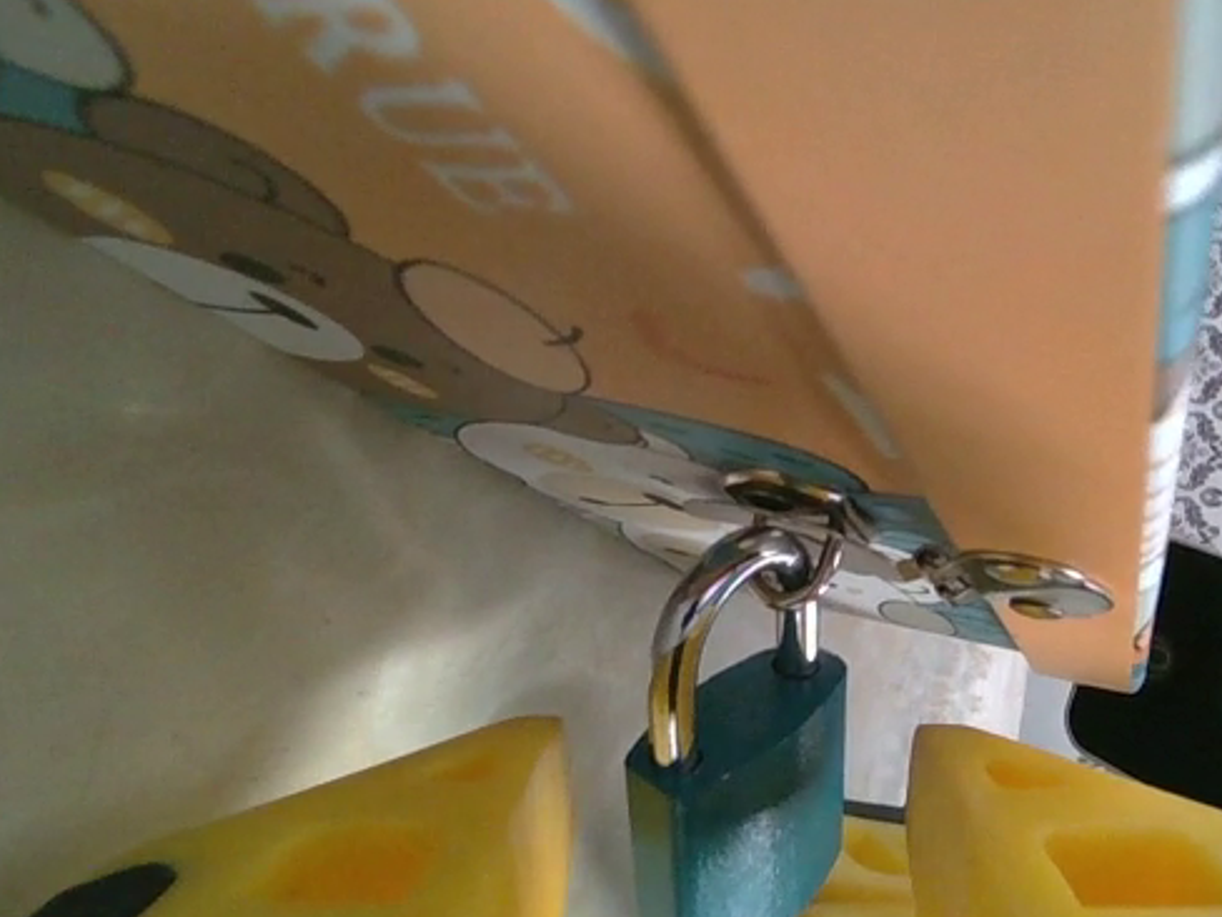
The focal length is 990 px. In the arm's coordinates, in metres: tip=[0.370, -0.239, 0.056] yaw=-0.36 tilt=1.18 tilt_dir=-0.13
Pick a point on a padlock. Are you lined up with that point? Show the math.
Padlock: at (734, 772)
Going straight down, the gripper lands at: (740, 771)
Offset right in the picture ≈ -0.007 m
Offset up in the picture ≈ 0.005 m
Picture right, in the arm's axes = (cos(yaw), sin(yaw)) = (cos(-0.36), sin(-0.36)) = (0.936, -0.352)
Picture up, in the arm's axes = (-sin(yaw), cos(yaw)) = (0.352, 0.936)
Move = offset right × picture right + offset up × picture up = -0.007 × (0.936, -0.352) + 0.005 × (0.352, 0.936) = (-0.005, 0.007) m
Goal = tip + move = (0.370, -0.239) + (-0.005, 0.007) = (0.365, -0.232) m
Distance to move = √((-0.005)² + 0.007²) = 0.009 m
Lined up (within 0.02 m)? 0.009 < 0.02, so yes
